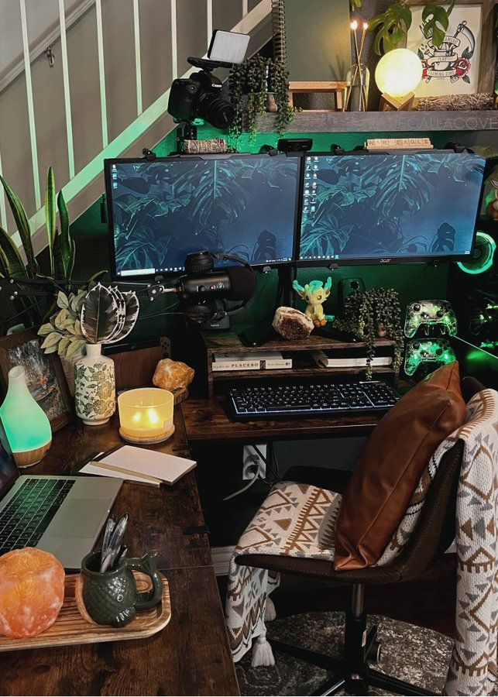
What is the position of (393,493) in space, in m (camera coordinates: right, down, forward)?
(0.33, 0.33, 1.51)

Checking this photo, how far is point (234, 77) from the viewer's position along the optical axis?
2.30 meters

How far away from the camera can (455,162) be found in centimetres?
238

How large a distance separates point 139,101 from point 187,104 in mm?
315

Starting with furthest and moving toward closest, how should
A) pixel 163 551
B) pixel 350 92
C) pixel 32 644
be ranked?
pixel 350 92
pixel 163 551
pixel 32 644

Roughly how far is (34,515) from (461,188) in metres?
1.84

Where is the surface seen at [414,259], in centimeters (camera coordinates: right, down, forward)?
(63, -34, 250)

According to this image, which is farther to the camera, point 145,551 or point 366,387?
point 366,387

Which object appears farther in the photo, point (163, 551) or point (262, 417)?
point (262, 417)

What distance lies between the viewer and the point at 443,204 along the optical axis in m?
2.43

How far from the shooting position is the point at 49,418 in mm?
1934

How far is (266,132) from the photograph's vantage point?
94.7 inches

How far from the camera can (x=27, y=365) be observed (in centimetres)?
188

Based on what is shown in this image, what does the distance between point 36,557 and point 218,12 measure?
2.43m

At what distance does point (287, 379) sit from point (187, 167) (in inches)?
31.8

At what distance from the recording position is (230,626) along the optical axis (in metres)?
1.79

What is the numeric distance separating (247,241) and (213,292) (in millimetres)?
392

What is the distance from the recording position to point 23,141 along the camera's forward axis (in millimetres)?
2670

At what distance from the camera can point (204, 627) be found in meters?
1.13

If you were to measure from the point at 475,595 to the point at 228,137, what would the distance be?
1.76 metres

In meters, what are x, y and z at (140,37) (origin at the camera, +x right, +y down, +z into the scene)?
(-0.44, -1.26, 2.67)

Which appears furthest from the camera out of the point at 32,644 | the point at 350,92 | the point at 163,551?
the point at 350,92

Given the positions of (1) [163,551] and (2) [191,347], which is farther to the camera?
(2) [191,347]
